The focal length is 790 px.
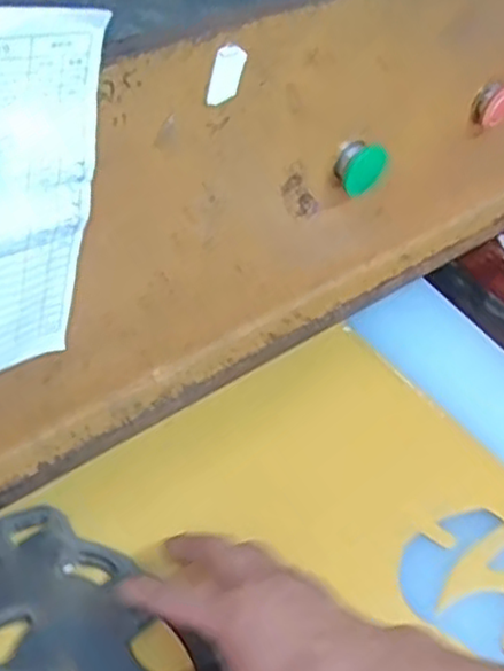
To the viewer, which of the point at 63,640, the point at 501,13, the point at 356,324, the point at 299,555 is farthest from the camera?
the point at 356,324

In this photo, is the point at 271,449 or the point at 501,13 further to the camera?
the point at 271,449

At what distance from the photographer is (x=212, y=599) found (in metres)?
0.44

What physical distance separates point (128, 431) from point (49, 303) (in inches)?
5.44

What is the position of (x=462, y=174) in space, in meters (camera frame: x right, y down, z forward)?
(0.179, -0.137, 0.674)

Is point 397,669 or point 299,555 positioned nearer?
point 397,669

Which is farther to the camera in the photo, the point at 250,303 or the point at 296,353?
the point at 296,353

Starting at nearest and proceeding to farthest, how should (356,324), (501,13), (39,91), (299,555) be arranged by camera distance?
1. (39,91)
2. (501,13)
3. (299,555)
4. (356,324)

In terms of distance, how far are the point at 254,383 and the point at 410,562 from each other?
222 millimetres

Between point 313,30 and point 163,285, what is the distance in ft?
0.59

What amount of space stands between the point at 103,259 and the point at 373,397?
0.31m

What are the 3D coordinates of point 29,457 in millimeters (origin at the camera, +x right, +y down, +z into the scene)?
(-147, 81, 525)

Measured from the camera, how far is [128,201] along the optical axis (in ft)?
1.45

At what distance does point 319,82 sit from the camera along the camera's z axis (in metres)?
0.48

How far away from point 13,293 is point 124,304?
0.09 metres

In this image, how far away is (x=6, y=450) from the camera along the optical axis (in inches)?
20.73

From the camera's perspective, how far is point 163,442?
2.361 feet

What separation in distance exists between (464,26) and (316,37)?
15.6 centimetres

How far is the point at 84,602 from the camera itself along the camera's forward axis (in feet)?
1.68

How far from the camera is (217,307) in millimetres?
571

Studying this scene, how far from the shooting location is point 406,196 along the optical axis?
653 millimetres

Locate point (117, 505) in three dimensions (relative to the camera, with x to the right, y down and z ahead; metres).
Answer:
(-0.120, 0.152, 0.709)

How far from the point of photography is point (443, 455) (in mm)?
646
